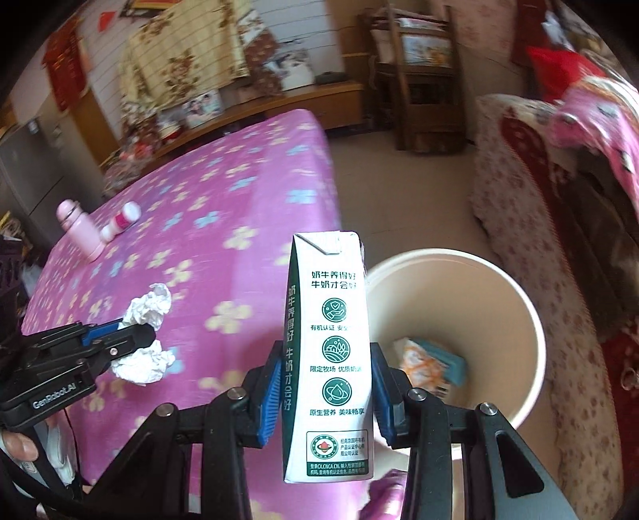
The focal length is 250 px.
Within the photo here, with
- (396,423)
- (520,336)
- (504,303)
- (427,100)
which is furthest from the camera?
(427,100)

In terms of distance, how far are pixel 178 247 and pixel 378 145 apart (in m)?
1.350

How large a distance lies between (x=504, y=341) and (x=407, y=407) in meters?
0.318

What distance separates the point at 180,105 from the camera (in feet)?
3.569

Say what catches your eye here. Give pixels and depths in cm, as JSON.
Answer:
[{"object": "cream bin", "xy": [531, 320], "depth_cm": 22.1}, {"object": "upright milk carton", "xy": [327, 360], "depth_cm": 9.1}]

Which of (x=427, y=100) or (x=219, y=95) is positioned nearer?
(x=427, y=100)

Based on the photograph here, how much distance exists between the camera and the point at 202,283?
0.814 ft

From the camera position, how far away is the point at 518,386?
20.9 centimetres

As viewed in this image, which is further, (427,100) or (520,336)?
(427,100)

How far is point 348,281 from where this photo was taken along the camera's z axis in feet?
0.358

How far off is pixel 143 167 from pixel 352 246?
1687 mm

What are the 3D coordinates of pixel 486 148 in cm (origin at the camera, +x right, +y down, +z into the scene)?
(49.8, -40.9, 54.7)

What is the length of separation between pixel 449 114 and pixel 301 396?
4.611 ft

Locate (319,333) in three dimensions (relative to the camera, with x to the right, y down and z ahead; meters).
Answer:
(-0.002, 0.020, 0.096)

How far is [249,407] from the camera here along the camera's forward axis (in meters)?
0.071

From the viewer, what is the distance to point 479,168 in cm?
63.0

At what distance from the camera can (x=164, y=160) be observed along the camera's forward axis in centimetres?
115.7

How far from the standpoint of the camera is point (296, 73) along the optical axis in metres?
1.110
